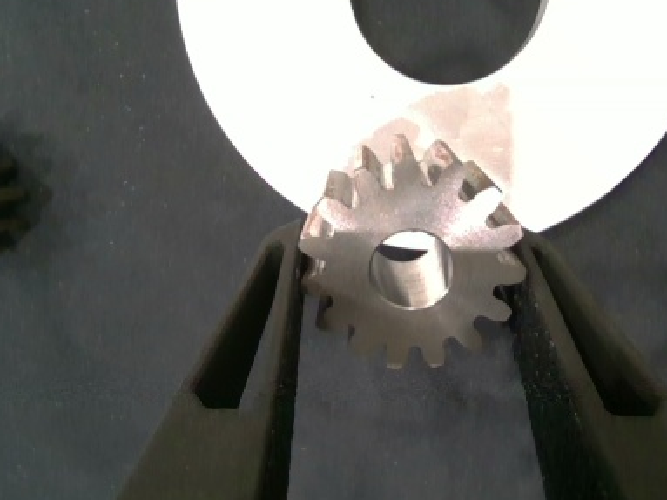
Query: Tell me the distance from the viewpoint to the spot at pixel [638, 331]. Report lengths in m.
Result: 0.165 metres.
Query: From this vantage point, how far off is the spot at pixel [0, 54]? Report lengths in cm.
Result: 15.6 centimetres.
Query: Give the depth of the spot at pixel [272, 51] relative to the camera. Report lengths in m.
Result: 0.147 metres.
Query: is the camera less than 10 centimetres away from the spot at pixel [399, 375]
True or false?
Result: False.
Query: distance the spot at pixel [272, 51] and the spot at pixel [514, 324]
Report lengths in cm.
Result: 9.1 centimetres.
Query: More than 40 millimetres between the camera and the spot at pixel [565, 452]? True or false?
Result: True.
